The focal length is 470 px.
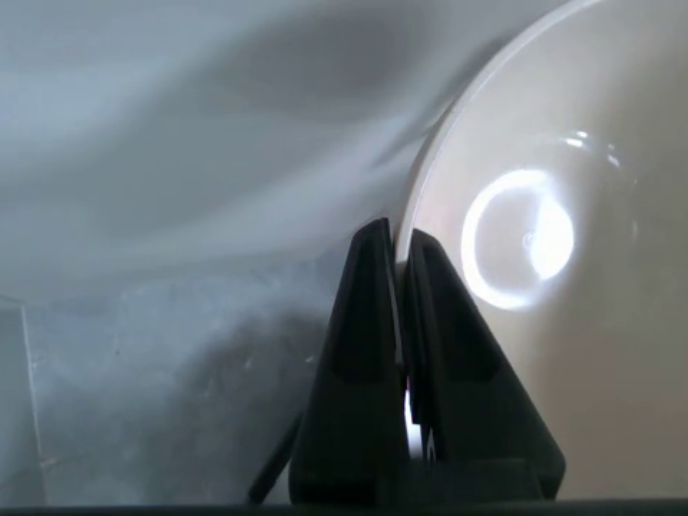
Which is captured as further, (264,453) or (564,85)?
(264,453)

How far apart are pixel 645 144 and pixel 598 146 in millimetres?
16

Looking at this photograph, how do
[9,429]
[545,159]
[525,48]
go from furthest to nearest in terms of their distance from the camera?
[9,429] > [545,159] > [525,48]

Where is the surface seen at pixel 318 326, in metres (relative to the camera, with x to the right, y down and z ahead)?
(-0.042, 0.119, 0.812)

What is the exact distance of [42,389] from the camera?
0.664 meters

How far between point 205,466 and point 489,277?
0.680m

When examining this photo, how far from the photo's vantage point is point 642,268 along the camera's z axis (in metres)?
0.181

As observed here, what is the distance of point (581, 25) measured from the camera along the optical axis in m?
0.128

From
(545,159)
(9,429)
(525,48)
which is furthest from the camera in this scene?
(9,429)

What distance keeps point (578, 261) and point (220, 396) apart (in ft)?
2.179

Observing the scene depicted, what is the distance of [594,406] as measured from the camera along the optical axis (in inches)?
6.76

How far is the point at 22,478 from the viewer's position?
59.7 cm

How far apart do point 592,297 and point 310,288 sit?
0.654 metres

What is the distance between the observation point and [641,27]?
13.4 cm

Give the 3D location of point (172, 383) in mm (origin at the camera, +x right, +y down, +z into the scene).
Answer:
(-261, 193, 721)

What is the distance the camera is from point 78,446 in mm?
669

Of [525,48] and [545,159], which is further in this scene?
[545,159]

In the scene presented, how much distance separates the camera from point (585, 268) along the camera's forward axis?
185mm

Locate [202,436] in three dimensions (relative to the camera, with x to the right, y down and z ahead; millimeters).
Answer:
(-218, 277, 725)

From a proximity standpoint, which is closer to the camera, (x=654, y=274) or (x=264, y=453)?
(x=654, y=274)

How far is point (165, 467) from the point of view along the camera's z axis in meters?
0.703

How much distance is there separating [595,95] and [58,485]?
0.789 m
